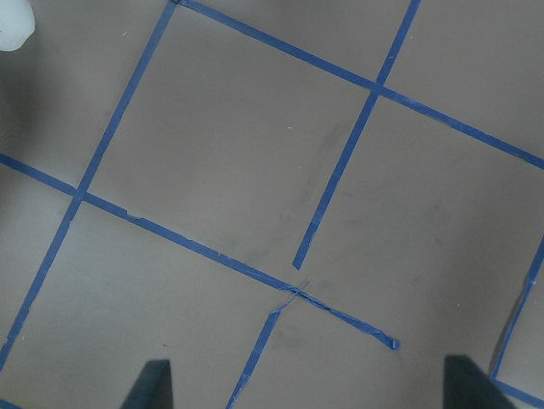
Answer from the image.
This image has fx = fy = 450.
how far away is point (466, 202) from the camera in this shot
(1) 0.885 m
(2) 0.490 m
2
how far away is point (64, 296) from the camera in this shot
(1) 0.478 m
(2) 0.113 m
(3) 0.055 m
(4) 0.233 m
1
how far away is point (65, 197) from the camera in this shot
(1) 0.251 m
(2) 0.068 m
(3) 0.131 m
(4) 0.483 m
4
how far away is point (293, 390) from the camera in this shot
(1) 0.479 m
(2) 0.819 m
1
